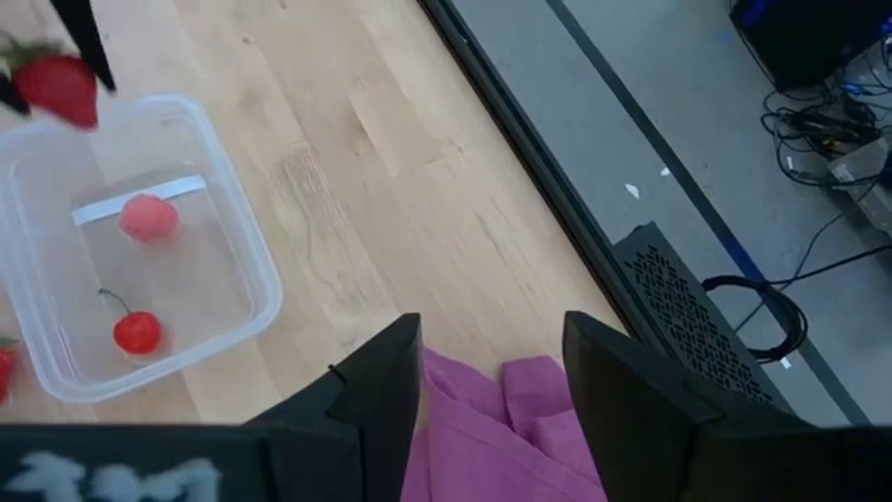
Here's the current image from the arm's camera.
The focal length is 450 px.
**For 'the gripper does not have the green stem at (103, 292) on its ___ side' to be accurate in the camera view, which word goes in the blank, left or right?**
Right

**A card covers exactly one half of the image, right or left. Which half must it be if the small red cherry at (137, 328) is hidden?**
Left

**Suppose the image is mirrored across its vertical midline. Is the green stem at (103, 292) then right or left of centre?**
Right

